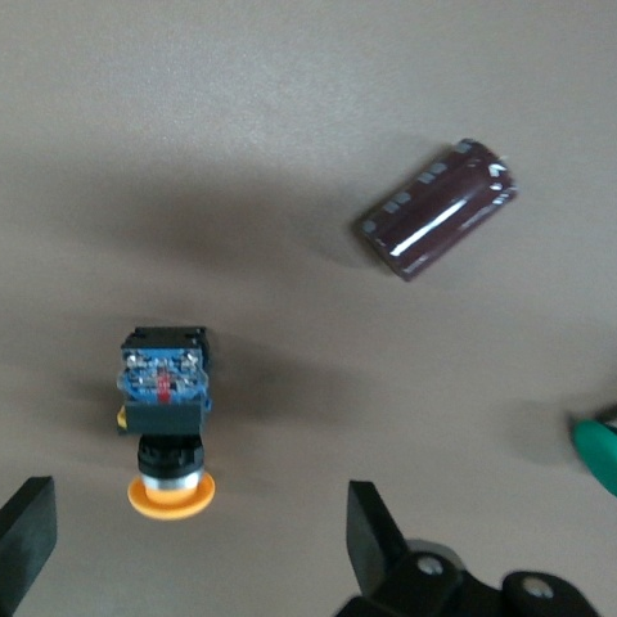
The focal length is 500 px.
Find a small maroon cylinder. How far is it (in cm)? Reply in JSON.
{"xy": [464, 187], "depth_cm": 18.1}
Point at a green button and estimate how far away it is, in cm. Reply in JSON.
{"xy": [613, 456], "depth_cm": 21.4}
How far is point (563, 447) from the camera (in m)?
0.239
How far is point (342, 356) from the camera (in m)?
0.227
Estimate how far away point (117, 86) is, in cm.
19.6
